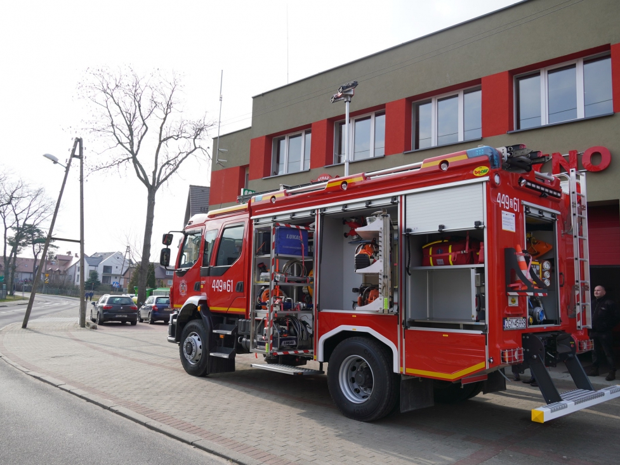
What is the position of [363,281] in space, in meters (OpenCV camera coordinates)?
(0.76, 0.69, 7.03)

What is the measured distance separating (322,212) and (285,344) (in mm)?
2027

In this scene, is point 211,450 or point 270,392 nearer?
point 211,450

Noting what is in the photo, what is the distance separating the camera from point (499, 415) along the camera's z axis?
6.83 m

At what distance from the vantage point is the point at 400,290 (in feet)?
19.2

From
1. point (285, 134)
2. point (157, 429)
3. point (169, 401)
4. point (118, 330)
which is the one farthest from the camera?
point (118, 330)

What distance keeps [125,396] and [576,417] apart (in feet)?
21.0

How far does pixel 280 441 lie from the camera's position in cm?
538

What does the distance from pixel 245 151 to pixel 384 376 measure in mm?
13278

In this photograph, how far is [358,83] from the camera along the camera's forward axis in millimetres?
13881

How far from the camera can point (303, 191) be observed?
7597 mm

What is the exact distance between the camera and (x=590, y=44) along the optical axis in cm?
976

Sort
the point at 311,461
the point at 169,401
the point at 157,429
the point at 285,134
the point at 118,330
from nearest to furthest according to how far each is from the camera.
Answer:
the point at 311,461 < the point at 157,429 < the point at 169,401 < the point at 285,134 < the point at 118,330

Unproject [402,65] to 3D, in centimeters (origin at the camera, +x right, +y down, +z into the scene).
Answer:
(241, -435, 1290)

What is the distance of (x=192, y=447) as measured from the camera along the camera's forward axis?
5.18 meters

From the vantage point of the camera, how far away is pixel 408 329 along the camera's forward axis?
5718 mm

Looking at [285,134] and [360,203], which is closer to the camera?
[360,203]

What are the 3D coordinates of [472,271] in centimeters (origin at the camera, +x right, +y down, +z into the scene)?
(174, 41, 531)

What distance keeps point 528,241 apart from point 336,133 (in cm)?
918

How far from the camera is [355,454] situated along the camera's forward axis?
500 cm

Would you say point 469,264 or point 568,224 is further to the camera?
point 568,224

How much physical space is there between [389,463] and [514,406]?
3515 millimetres

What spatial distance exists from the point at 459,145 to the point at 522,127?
140 centimetres
